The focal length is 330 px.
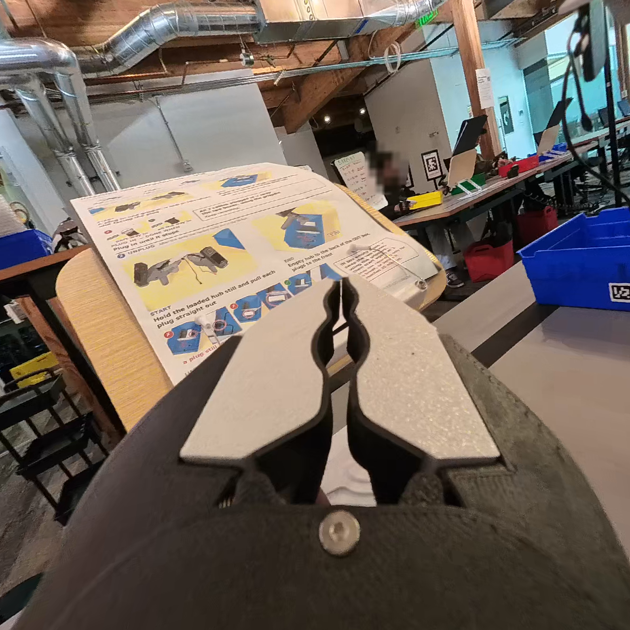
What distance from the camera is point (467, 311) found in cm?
62.6

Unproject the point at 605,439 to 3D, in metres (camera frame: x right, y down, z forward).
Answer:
(0.268, 0.114, 0.282)

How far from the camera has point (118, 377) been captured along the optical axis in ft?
0.829

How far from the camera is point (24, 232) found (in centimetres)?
120.3

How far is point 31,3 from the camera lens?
287.9 cm

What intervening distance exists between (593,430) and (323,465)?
0.269 metres

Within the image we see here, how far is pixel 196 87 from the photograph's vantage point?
403.0cm

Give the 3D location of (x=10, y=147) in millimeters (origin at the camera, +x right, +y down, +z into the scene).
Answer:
(-2576, -1441, 2967)

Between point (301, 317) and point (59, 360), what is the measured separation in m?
2.620

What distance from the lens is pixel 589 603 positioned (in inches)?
1.59

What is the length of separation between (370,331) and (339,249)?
0.920 ft

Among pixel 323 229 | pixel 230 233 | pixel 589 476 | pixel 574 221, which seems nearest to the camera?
pixel 589 476

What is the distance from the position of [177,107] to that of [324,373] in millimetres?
4993

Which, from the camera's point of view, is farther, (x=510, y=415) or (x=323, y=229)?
(x=323, y=229)

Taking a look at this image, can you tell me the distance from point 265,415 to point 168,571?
30 millimetres

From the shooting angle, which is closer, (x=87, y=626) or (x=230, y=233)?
(x=87, y=626)

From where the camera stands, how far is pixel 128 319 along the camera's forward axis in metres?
0.282

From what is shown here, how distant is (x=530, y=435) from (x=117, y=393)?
260 millimetres

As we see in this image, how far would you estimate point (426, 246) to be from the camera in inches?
99.95

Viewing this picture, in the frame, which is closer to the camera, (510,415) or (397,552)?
(397,552)

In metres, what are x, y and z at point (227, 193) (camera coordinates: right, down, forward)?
(-0.107, -0.153, 0.412)

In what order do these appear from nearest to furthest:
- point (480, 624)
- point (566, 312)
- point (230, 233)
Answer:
point (480, 624) < point (230, 233) < point (566, 312)

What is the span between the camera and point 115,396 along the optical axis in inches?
9.62
